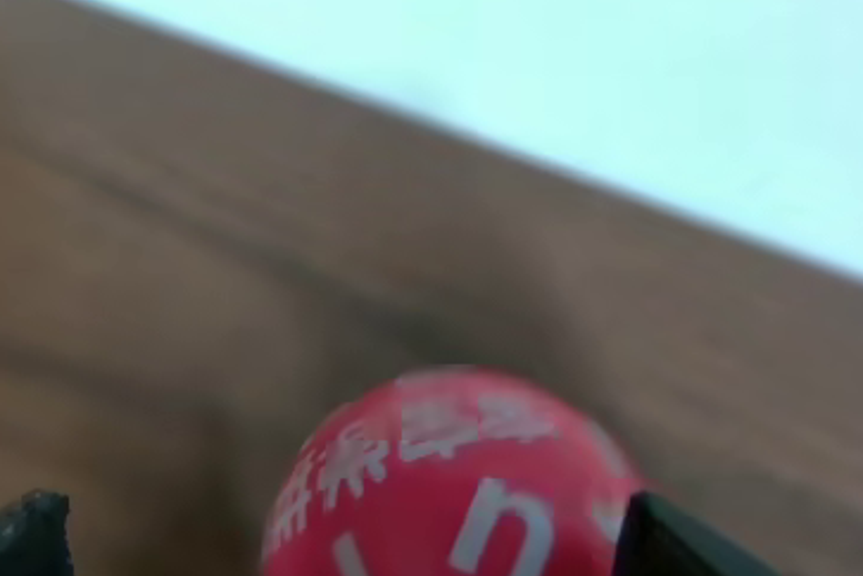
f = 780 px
The red ball at pixel column 450, row 531 lies roughly 0.6 inches from the fingertips.
